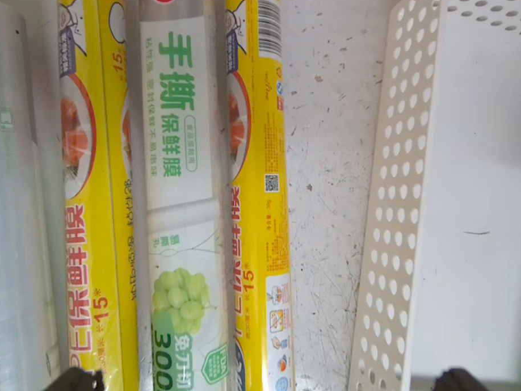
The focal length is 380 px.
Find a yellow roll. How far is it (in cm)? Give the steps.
Position in the image: (258, 186)
Edges: (232, 200), (287, 199)
Size in pixels = sqrt((287 - 232)^2 + (200 - 199)^2) = 55 px
Real size ≈ 3.6 cm
Distance = focal length * real size / size in pixels = 380 * 3.6 / 55 = 24.9 cm
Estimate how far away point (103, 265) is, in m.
0.22
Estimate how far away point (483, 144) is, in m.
0.33
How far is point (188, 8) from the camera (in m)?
0.23
